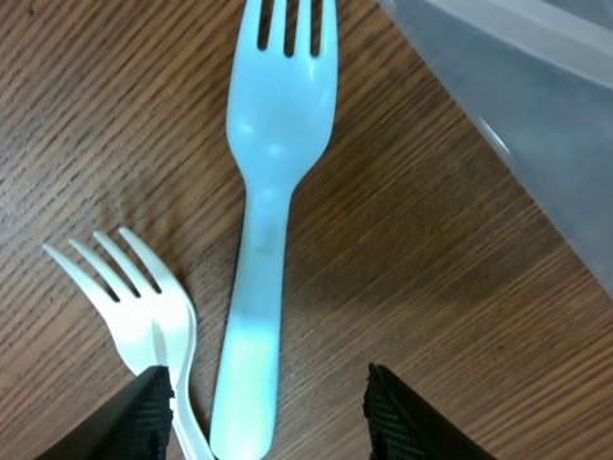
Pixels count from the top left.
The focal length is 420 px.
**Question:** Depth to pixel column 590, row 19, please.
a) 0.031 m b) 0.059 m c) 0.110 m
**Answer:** c) 0.110 m

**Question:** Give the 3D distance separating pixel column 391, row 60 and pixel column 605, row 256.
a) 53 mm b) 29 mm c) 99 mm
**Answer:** c) 99 mm

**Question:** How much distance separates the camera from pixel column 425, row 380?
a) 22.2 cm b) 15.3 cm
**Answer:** b) 15.3 cm

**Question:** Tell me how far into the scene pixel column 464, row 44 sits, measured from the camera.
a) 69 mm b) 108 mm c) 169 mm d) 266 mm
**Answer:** b) 108 mm

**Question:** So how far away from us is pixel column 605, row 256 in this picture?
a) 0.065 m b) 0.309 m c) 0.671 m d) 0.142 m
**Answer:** d) 0.142 m

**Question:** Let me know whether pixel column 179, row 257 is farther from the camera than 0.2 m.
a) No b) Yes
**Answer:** a) No

